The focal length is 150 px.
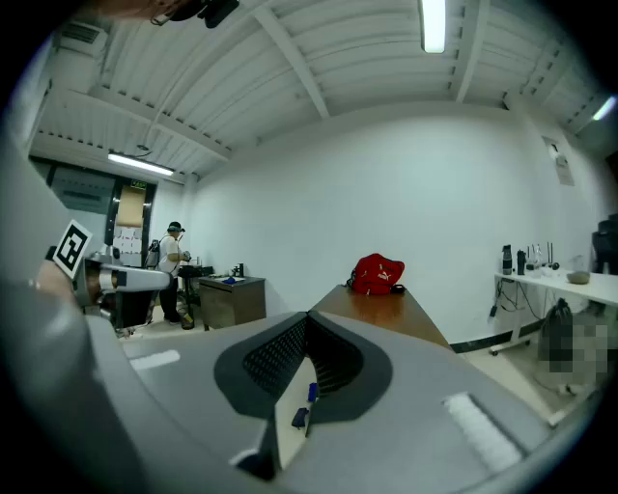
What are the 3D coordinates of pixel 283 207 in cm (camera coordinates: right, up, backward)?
(-30.4, 41.2, -163.5)

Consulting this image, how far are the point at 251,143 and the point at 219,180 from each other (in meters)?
0.88

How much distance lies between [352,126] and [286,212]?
4.096 feet

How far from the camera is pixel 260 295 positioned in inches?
63.41

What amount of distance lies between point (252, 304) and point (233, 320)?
27.3cm

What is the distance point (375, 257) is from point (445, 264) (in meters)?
0.65

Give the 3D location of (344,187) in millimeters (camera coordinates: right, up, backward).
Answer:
(336, 550, -1358)

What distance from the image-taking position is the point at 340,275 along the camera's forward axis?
4.365 ft

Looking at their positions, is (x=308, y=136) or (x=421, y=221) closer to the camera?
(x=421, y=221)

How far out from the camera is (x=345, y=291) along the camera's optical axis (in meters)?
1.09

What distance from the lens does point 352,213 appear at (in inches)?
51.77

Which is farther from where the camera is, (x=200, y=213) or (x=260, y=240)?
(x=200, y=213)

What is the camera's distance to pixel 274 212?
1.69 metres

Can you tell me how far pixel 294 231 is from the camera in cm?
155.7

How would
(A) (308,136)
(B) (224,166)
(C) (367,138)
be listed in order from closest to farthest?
(C) (367,138) < (A) (308,136) < (B) (224,166)

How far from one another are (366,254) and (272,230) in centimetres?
106.4

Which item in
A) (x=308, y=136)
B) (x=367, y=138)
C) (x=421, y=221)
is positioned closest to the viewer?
(x=421, y=221)

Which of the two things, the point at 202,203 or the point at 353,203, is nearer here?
the point at 353,203

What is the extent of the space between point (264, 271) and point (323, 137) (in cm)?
174.9

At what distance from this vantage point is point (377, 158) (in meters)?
1.24

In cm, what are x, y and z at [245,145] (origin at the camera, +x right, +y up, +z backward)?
(-107.9, 166.1, -207.0)

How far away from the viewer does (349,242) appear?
131.6 cm

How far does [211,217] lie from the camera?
2265mm
